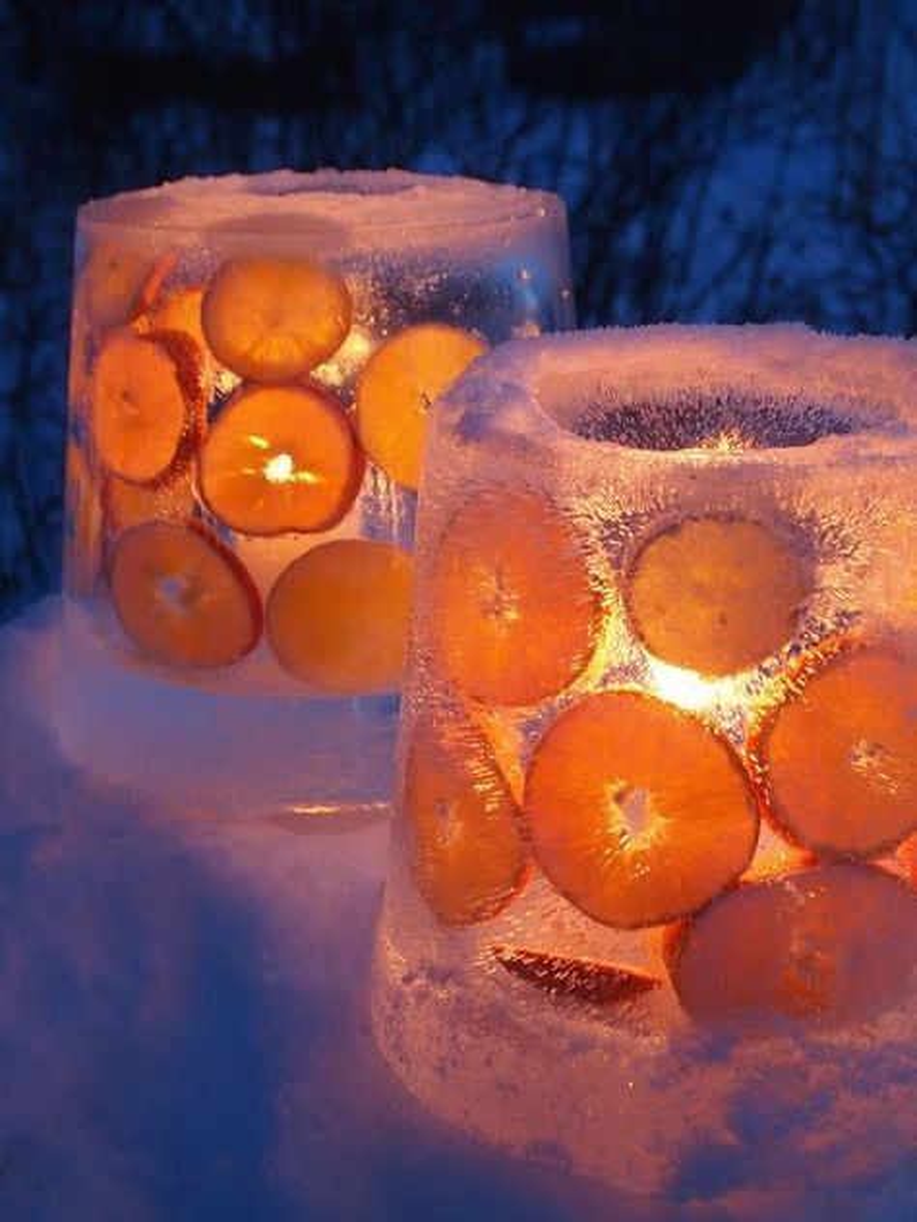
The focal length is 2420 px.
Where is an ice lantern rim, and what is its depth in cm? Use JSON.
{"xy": [327, 207], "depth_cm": 99.1}
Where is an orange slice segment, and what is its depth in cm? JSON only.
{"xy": [637, 809], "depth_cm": 76.9}
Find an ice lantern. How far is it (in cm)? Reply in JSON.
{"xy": [267, 466], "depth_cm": 94.8}
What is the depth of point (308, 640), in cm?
96.1
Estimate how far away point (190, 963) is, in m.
0.89
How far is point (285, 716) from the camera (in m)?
0.98
